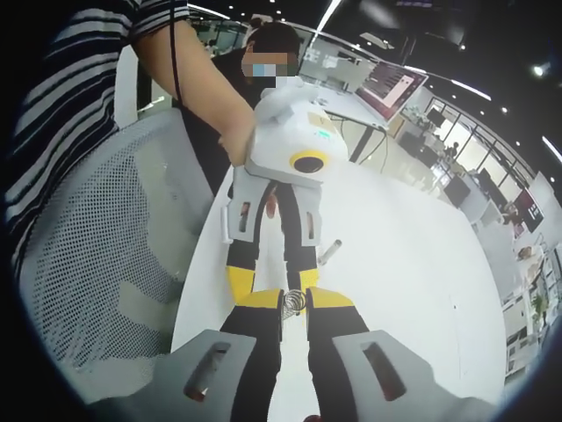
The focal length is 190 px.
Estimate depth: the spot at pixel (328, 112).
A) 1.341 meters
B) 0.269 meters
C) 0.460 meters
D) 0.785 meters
C)
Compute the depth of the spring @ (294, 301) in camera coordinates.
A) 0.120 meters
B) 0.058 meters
A)
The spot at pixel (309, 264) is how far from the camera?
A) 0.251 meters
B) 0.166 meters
B)
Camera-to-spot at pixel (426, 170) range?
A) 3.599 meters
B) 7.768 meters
A)
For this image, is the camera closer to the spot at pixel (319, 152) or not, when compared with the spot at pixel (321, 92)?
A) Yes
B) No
A)
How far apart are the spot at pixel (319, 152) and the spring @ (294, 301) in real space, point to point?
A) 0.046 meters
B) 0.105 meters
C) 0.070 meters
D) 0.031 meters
B)
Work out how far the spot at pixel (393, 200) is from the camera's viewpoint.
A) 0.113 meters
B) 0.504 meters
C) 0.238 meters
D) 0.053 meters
B)
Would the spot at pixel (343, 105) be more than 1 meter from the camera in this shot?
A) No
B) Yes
A)
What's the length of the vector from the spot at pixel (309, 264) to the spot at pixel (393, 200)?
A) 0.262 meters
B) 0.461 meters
B)
